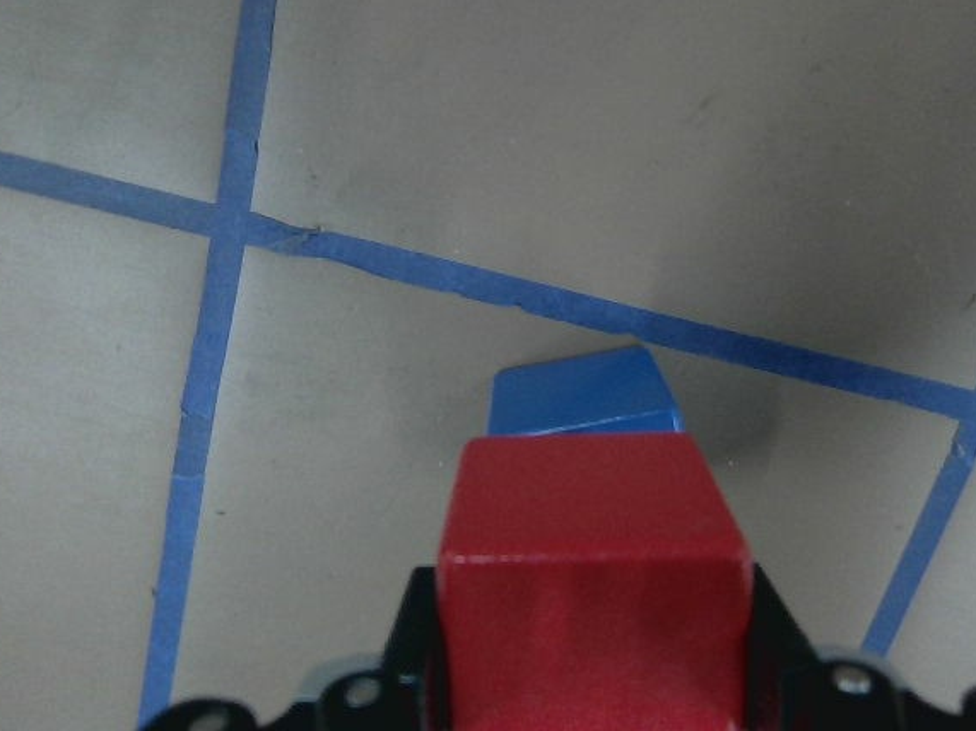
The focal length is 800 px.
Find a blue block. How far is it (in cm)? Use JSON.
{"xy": [585, 398], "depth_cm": 21.2}
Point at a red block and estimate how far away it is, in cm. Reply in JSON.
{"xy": [593, 567], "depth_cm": 12.5}
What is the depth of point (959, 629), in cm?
27.2
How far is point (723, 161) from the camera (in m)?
0.227
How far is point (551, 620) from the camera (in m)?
0.128
